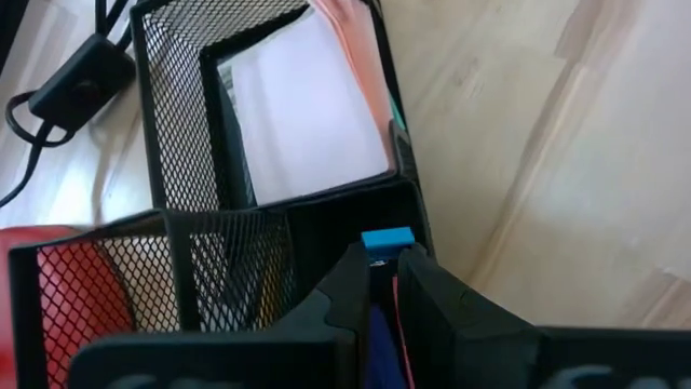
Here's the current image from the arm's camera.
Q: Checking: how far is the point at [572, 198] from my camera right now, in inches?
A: 5.6 in, roughly.
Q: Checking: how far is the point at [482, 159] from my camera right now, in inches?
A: 6.1 in, roughly.
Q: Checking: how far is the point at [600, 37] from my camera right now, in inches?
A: 5.6 in, roughly.
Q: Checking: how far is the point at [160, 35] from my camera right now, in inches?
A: 6.7 in, roughly.
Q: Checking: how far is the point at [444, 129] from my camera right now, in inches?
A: 6.3 in, roughly.
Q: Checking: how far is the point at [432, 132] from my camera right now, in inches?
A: 6.4 in, roughly.
